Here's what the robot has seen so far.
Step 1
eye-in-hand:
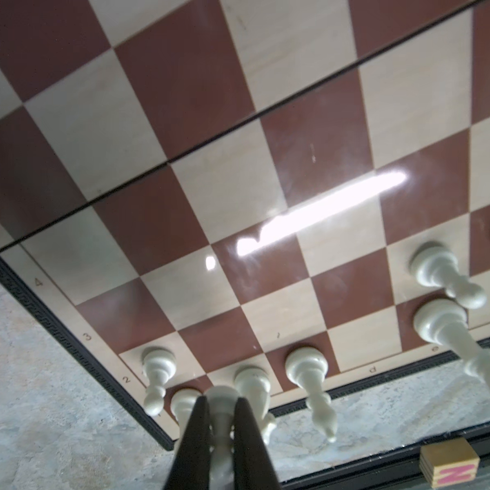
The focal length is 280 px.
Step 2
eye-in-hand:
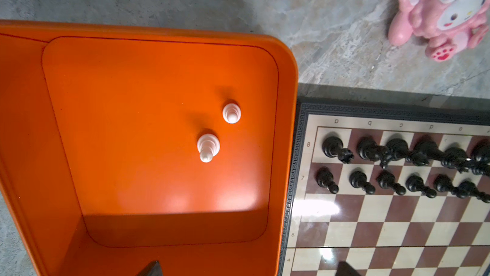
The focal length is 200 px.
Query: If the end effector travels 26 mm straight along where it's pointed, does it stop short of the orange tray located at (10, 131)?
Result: yes
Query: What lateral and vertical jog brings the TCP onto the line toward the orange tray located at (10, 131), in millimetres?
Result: 150 mm left and 42 mm up
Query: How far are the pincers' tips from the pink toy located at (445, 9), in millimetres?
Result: 199 mm
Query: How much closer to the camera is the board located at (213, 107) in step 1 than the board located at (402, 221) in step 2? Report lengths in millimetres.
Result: 137 mm
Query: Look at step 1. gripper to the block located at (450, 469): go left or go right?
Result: right
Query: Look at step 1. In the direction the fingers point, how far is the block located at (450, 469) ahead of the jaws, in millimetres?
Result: 44 mm
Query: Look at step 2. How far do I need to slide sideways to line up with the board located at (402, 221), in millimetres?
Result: 169 mm right
